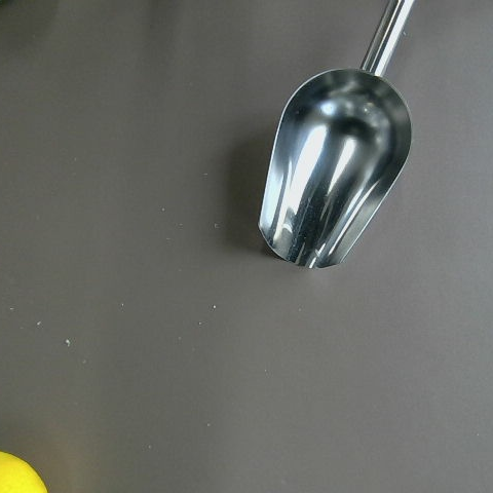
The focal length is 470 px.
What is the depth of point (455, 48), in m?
0.401
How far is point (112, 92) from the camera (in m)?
0.392
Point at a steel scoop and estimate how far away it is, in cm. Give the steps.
Pixel: (344, 133)
Opposite edges: (307, 266), (370, 43)
Size in pixels = sqrt((370 - 307)^2 + (266 - 43)^2) = 232 px
Physical size ≈ 17.2 cm
Distance from the camera = focal length * physical size / size in pixels = 470 * 17.2 / 232 = 34.8 cm
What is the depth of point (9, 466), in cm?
31.6
